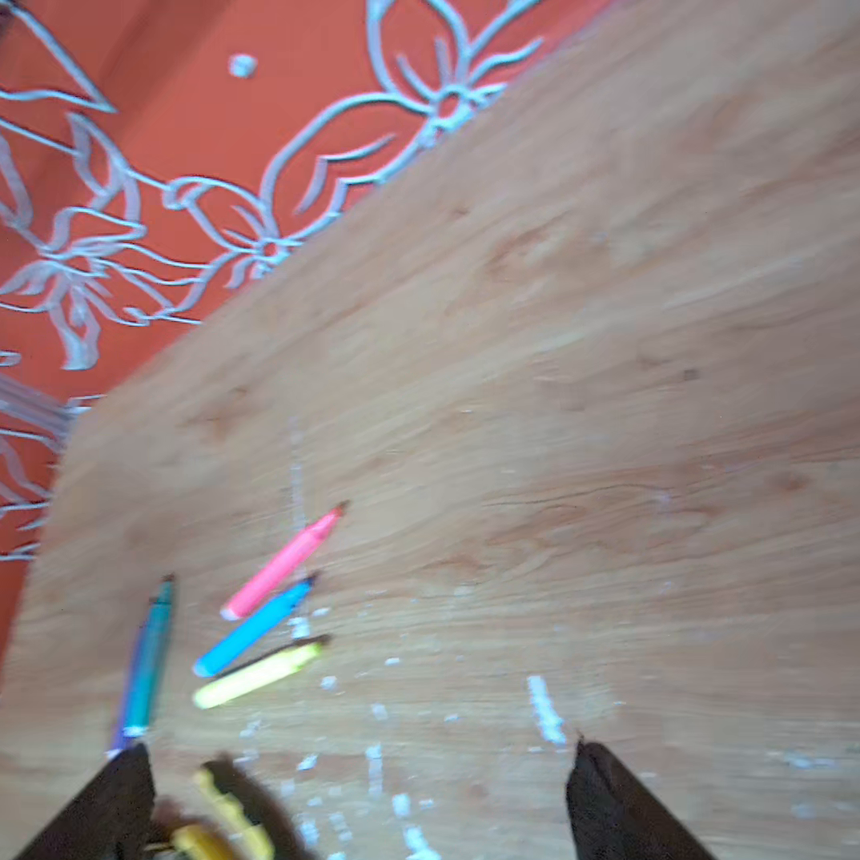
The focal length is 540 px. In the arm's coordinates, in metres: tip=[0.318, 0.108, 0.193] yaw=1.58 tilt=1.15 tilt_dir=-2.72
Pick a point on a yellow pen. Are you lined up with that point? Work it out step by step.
Yellow pen: pixel (270, 669)
Going straight down, the gripper lands at: (661, 783)
Error right in the picture ≈ -0.220 m
Error up in the picture ≈ 0.067 m
Picture right, in the arm's axes = (cos(yaw), sin(yaw)) = (cos(1.58), sin(1.58)) = (-0.009, 1.000)
Picture up, in the arm's axes = (-sin(yaw), cos(yaw)) = (-1.000, -0.009)
Move = error right × picture right + error up × picture up = -0.220 × (-0.009, 1.000) + 0.067 × (-1.000, -0.009) = (-0.065, -0.221) m
Goal = tip + move = (0.318, 0.108) + (-0.065, -0.221) = (0.253, -0.113) m
Distance to move = √((-0.065)² + (-0.221)²) = 0.230 m
Lined up (within 0.02 m)? 0.230 ≥ 0.02, so no
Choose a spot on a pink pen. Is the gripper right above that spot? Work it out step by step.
Pink pen: pixel (318, 532)
Going straight down, the gripper lands at: (661, 783)
Error right in the picture ≈ -0.180 m
Error up in the picture ≈ 0.147 m
Picture right, in the arm's axes = (cos(yaw), sin(yaw)) = (cos(1.58), sin(1.58)) = (-0.009, 1.000)
Picture up, in the arm's axes = (-sin(yaw), cos(yaw)) = (-1.000, -0.009)
Move = error right × picture right + error up × picture up = -0.180 × (-0.009, 1.000) + 0.147 × (-1.000, -0.009) = (-0.145, -0.181) m
Goal = tip + move = (0.318, 0.108) + (-0.145, -0.181) = (0.173, -0.073) m
Distance to move = √((-0.145)² + (-0.181)²) = 0.232 m
Lined up (within 0.02 m)? 0.232 ≥ 0.02, so no
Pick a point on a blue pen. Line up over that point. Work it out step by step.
Blue pen: pixel (270, 615)
Going straight down, the gripper lands at: (661, 783)
Error right in the picture ≈ -0.224 m
Error up in the picture ≈ 0.101 m
Picture right, in the arm's axes = (cos(yaw), sin(yaw)) = (cos(1.58), sin(1.58)) = (-0.009, 1.000)
Picture up, in the arm's axes = (-sin(yaw), cos(yaw)) = (-1.000, -0.009)
Move = error right × picture right + error up × picture up = -0.224 × (-0.009, 1.000) + 0.101 × (-1.000, -0.009) = (-0.099, -0.225) m
Goal = tip + move = (0.318, 0.108) + (-0.099, -0.225) = (0.219, -0.117) m
Distance to move = √((-0.099)² + (-0.225)²) = 0.246 m
Lined up before the move (within 0.02 m)? 0.246 ≥ 0.02, so no
